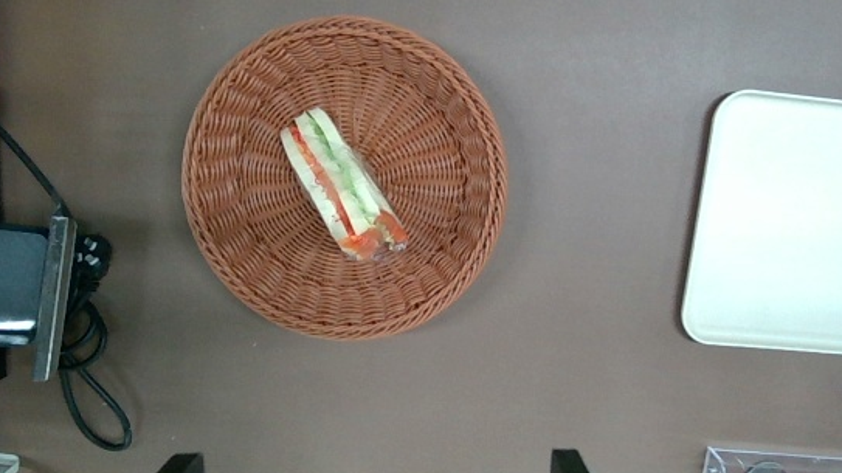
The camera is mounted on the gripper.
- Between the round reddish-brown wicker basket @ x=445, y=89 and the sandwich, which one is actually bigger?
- The round reddish-brown wicker basket.
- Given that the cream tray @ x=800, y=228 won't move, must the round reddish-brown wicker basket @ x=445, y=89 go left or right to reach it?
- Right.
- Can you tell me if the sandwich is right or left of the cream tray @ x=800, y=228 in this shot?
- Left.
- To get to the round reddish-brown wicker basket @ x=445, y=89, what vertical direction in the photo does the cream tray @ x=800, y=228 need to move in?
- Up.
